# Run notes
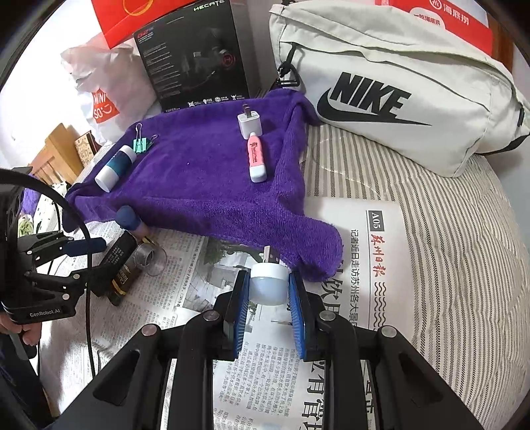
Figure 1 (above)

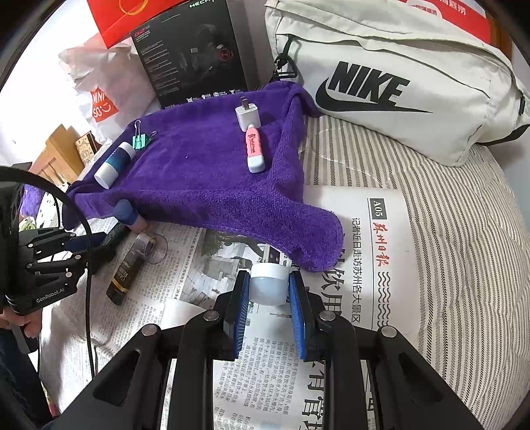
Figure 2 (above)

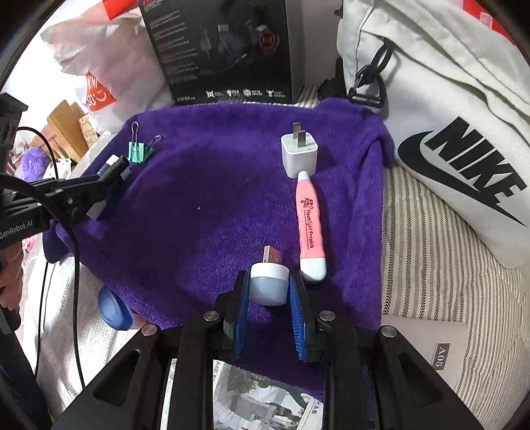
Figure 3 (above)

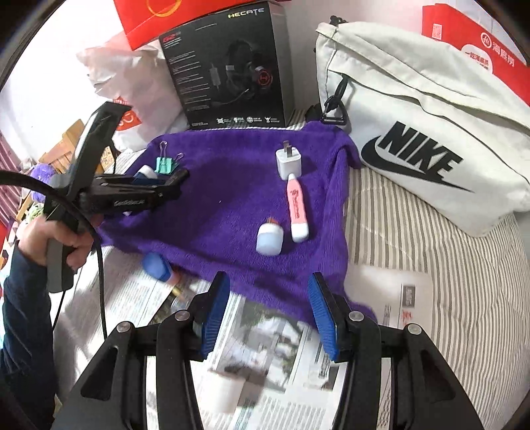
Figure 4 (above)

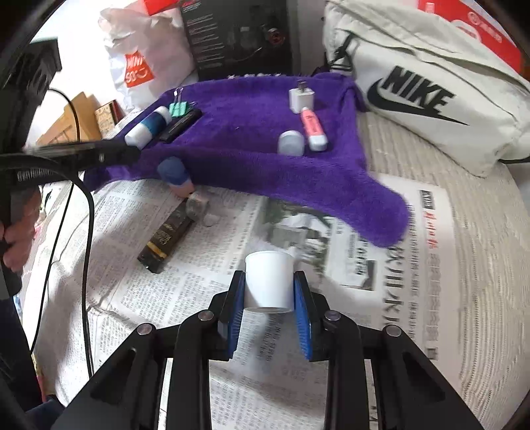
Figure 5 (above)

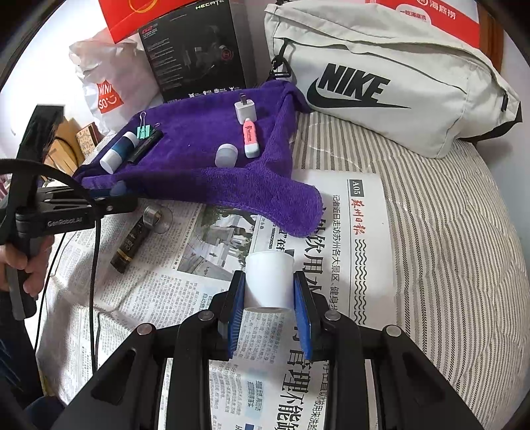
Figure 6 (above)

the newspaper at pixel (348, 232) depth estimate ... 156 millimetres.
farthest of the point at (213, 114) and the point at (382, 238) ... The point at (213, 114).
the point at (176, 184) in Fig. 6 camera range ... 182 millimetres.
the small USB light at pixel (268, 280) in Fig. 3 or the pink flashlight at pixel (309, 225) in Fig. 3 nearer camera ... The small USB light.
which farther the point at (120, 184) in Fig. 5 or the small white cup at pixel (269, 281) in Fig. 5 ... The point at (120, 184) in Fig. 5.
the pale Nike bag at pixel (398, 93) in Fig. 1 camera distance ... 146 millimetres.
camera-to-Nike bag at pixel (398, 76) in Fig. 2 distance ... 133 millimetres.
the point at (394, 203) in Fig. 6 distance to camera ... 171 millimetres.
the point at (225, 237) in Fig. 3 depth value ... 148 millimetres.
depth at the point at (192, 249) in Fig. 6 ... 170 millimetres.
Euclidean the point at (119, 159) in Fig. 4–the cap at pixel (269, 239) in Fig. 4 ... 476 millimetres.
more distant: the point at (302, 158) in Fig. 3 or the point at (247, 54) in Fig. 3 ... The point at (247, 54) in Fig. 3.
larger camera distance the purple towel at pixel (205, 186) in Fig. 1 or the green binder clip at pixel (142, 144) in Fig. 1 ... The green binder clip.
